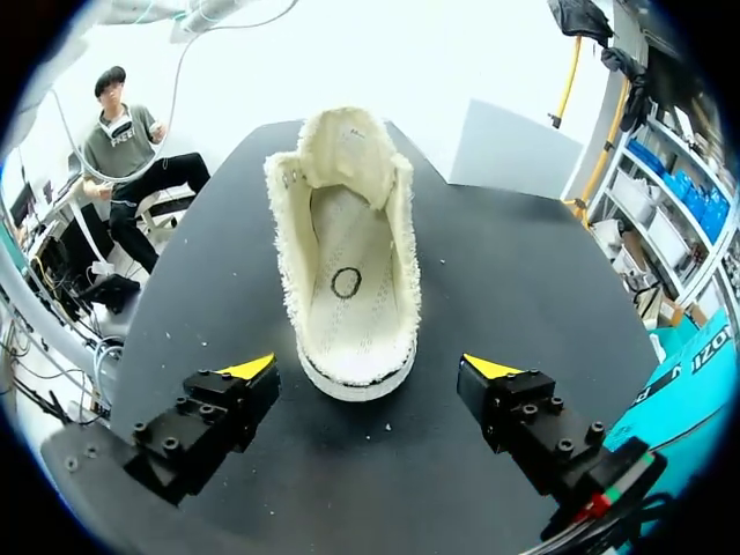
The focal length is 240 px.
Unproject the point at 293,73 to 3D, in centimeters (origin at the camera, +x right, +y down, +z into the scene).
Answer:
(-44.2, -113.4, 95.7)

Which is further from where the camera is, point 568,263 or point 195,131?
point 195,131

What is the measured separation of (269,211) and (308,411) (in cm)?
22.3

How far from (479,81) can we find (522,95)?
0.350m

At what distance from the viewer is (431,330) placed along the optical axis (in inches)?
7.11

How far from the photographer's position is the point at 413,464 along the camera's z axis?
11.5cm

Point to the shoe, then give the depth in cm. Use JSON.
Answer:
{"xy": [347, 267], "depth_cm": 20.1}

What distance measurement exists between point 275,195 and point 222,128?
159.1cm

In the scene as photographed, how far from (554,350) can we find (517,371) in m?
0.150

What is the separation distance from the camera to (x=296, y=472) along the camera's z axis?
105 mm

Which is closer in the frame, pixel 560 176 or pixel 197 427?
pixel 197 427

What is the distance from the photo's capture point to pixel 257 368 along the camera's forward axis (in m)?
0.090

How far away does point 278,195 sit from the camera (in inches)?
4.99

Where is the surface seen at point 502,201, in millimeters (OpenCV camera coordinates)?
(205, -116, 330)

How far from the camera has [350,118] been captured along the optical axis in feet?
0.463

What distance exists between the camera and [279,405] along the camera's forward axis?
13.3 centimetres

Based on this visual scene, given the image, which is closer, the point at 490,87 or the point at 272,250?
the point at 272,250

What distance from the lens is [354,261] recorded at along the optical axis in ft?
0.677
